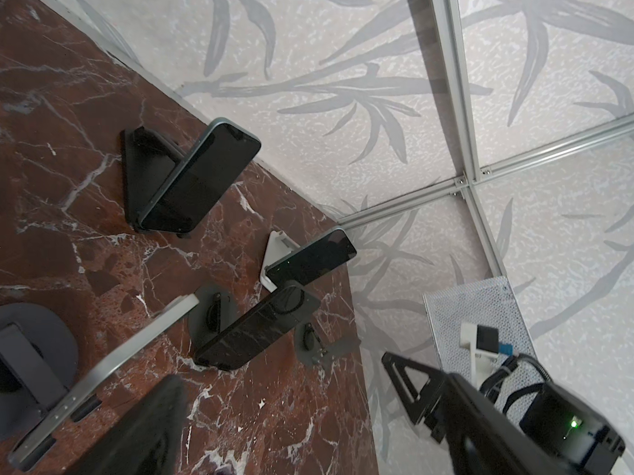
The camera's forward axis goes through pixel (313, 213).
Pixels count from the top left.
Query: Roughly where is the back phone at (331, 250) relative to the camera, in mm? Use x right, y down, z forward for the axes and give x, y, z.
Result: [30, 52, 503]
